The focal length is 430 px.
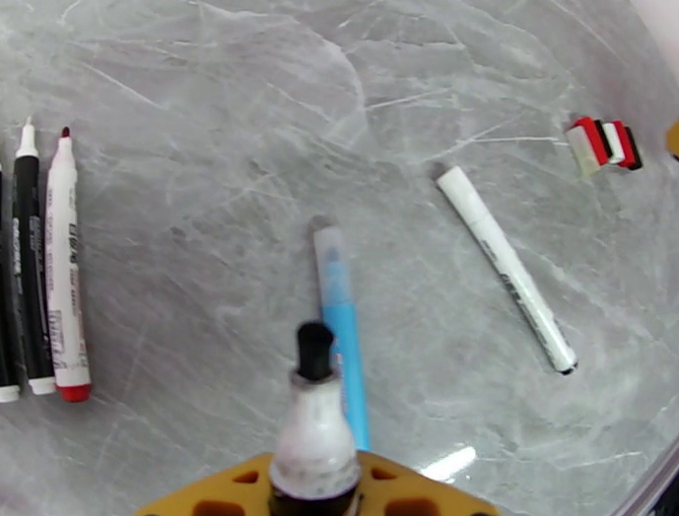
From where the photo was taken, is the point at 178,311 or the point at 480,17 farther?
the point at 480,17

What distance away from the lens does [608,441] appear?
0.243 m

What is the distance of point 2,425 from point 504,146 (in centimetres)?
33.3

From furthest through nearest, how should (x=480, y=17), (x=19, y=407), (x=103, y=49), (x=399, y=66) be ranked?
1. (x=480, y=17)
2. (x=399, y=66)
3. (x=103, y=49)
4. (x=19, y=407)

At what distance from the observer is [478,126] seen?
25.1cm

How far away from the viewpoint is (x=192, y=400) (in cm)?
17.6

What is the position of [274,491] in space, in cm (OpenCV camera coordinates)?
(-1.0, 3.8, 6.2)

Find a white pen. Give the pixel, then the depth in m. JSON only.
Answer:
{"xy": [506, 269], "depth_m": 0.223}

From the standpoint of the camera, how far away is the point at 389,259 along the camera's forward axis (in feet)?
0.708

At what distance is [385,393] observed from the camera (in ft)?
0.663

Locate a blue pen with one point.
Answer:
(344, 335)

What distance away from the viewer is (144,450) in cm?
16.4

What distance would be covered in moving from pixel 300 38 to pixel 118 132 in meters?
0.119

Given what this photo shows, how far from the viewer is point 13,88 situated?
17.1cm

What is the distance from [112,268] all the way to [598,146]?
333 millimetres

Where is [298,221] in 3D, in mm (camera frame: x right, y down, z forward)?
(-20, -17, 206)

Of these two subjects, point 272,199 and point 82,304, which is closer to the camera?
point 82,304

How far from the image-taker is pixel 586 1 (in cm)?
35.6

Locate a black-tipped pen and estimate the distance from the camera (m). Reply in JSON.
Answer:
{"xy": [313, 417], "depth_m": 0.057}

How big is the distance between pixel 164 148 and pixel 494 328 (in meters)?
0.201
